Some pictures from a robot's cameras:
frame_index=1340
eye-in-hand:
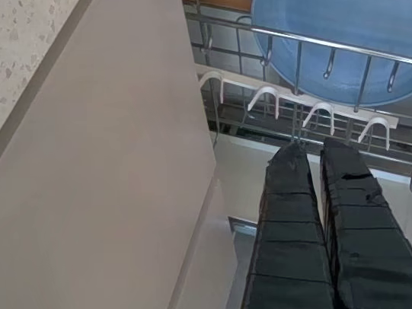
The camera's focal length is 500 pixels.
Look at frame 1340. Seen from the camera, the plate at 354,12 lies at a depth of 47 centimetres.
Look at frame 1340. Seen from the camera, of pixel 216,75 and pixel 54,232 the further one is pixel 216,75.
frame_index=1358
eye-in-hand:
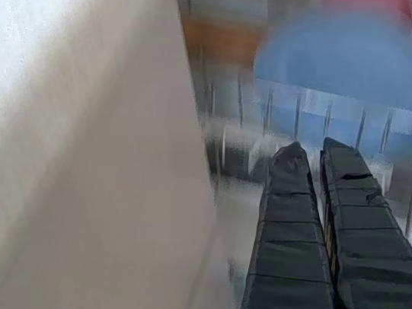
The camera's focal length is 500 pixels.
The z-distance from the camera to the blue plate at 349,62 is 49 centimetres.
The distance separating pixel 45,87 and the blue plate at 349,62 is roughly 37 centimetres.
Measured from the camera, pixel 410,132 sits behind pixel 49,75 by 32 centimetres.
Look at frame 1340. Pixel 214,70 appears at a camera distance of 59 centimetres.
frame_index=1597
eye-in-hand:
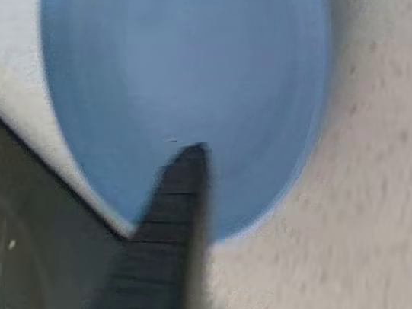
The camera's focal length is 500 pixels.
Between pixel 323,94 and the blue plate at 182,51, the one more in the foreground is pixel 323,94.
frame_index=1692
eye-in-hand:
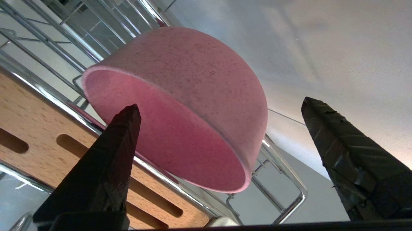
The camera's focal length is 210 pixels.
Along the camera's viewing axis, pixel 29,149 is 13 centimetres out.
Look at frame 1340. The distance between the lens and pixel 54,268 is 25 centimetres.
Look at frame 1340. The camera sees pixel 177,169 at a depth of 44 centimetres.
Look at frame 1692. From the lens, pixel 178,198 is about 17 centimetres away.
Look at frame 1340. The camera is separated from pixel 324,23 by 49 centimetres.
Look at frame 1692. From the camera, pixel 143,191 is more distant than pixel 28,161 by 3 centimetres.
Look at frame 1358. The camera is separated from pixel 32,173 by 20 centimetres.
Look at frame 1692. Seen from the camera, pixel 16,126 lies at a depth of 13 centimetres.
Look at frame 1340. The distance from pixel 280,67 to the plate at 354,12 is 11 centimetres.
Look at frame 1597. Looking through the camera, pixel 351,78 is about 20 centimetres away.
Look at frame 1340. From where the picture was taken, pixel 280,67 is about 56 centimetres away.
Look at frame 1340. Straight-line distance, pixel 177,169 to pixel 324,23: 21 centimetres.
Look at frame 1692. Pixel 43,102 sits 13 centimetres from the camera.
